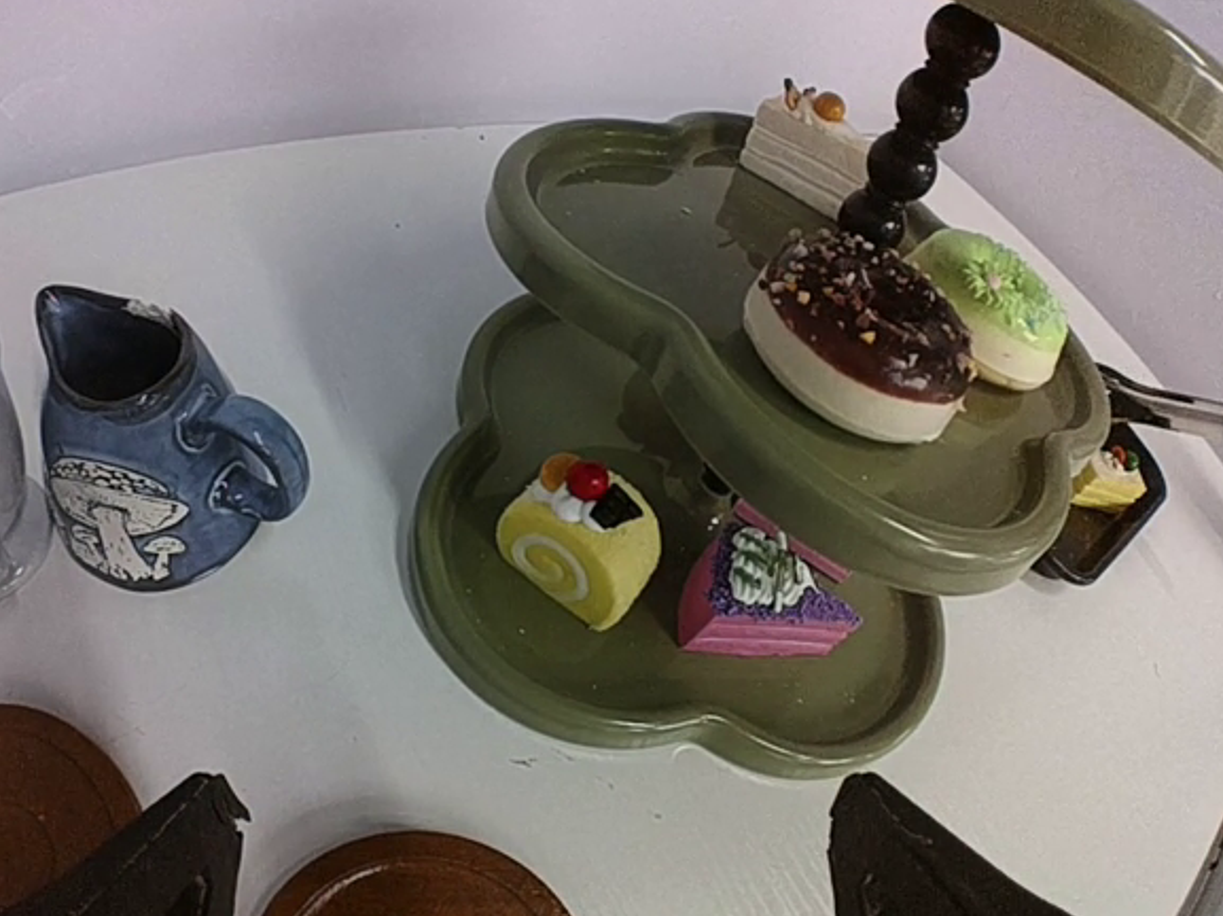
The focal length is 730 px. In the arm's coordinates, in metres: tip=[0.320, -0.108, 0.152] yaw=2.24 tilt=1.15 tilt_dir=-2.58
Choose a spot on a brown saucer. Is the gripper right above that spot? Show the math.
Brown saucer: pixel (412, 910)
Going straight down, the gripper lands at: (441, 900)
Error right in the picture ≈ -0.010 m
Error up in the picture ≈ -0.004 m
Picture right, in the arm's axes = (cos(yaw), sin(yaw)) = (cos(2.24), sin(2.24)) = (-0.620, 0.784)
Picture up, in the arm's axes = (-sin(yaw), cos(yaw)) = (-0.784, -0.620)
Move = error right × picture right + error up × picture up = -0.010 × (-0.620, 0.784) + (-0.004) × (-0.784, -0.620) = (0.009, -0.005) m
Goal = tip + move = (0.320, -0.108) + (0.009, -0.005) = (0.329, -0.113) m
Length of the move = √(0.009² + (-0.005)²) = 0.010 m
Lined up (within 0.02 m)? 0.010 < 0.02, so yes
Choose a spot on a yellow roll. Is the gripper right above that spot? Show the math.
Yellow roll: pixel (577, 539)
Going straight down, the gripper lands at: (441, 900)
Error right in the picture ≈ 0.037 m
Error up in the picture ≈ 0.119 m
Picture right, in the arm's axes = (cos(yaw), sin(yaw)) = (cos(2.24), sin(2.24)) = (-0.620, 0.784)
Picture up, in the arm's axes = (-sin(yaw), cos(yaw)) = (-0.784, -0.620)
Move = error right × picture right + error up × picture up = 0.037 × (-0.620, 0.784) + 0.119 × (-0.784, -0.620) = (-0.116, -0.045) m
Goal = tip + move = (0.320, -0.108) + (-0.116, -0.045) = (0.204, -0.153) m
Length of the move = √((-0.116)² + (-0.045)²) = 0.124 m
Lined up (within 0.02 m)? 0.124 ≥ 0.02, so no
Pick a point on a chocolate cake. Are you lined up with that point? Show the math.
Chocolate cake: pixel (857, 338)
Going straight down, the gripper lands at: (441, 900)
Error right in the picture ≈ 0.078 m
Error up in the picture ≈ 0.109 m
Picture right, in the arm's axes = (cos(yaw), sin(yaw)) = (cos(2.24), sin(2.24)) = (-0.620, 0.784)
Picture up, in the arm's axes = (-sin(yaw), cos(yaw)) = (-0.784, -0.620)
Move = error right × picture right + error up × picture up = 0.078 × (-0.620, 0.784) + 0.109 × (-0.784, -0.620) = (-0.134, -0.006) m
Goal = tip + move = (0.320, -0.108) + (-0.134, -0.006) = (0.186, -0.114) m
Length of the move = √((-0.134)² + (-0.006)²) = 0.134 m
Lined up (within 0.02 m)? 0.134 ≥ 0.02, so no
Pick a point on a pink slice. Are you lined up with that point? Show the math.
Pink slice: pixel (761, 592)
Going straight down, the gripper lands at: (441, 900)
Error right in the picture ≈ 0.114 m
Error up in the picture ≈ 0.112 m
Picture right, in the arm's axes = (cos(yaw), sin(yaw)) = (cos(2.24), sin(2.24)) = (-0.620, 0.784)
Picture up, in the arm's axes = (-sin(yaw), cos(yaw)) = (-0.784, -0.620)
Move = error right × picture right + error up × picture up = 0.114 × (-0.620, 0.784) + 0.112 × (-0.784, -0.620) = (-0.158, 0.020) m
Goal = tip + move = (0.320, -0.108) + (-0.158, 0.020) = (0.162, -0.088) m
Length of the move = √((-0.158)² + 0.020²) = 0.159 m
Lined up (within 0.02 m)? 0.159 ≥ 0.02, so no
